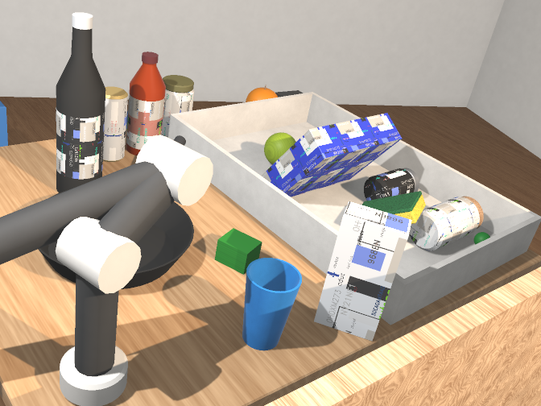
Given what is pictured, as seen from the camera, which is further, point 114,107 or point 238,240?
point 114,107

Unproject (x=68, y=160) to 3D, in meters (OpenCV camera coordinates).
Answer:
(-0.329, -0.069, 1.006)

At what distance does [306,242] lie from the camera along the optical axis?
1004 millimetres

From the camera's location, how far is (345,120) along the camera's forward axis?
1405 millimetres

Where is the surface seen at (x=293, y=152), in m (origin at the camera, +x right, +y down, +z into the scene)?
(0.040, -0.087, 1.078)

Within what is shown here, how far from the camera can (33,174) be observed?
108.7 cm

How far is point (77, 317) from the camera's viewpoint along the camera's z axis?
0.650m

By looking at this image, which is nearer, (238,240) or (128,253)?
(128,253)

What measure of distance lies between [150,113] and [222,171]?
7.14 inches

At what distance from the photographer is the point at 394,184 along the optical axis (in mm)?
1170

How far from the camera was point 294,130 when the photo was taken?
1441mm

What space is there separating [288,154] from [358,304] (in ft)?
1.119

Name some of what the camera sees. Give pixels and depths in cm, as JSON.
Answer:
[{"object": "box", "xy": [361, 270], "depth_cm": 82.0}, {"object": "cup", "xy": [268, 304], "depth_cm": 76.4}, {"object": "bottle", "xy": [145, 104], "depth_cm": 115.6}]

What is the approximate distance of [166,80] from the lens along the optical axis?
1.254 meters

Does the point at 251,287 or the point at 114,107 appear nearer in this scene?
the point at 251,287

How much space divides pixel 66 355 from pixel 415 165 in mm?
831

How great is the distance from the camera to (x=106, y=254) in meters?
0.589

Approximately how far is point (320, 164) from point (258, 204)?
12.8cm
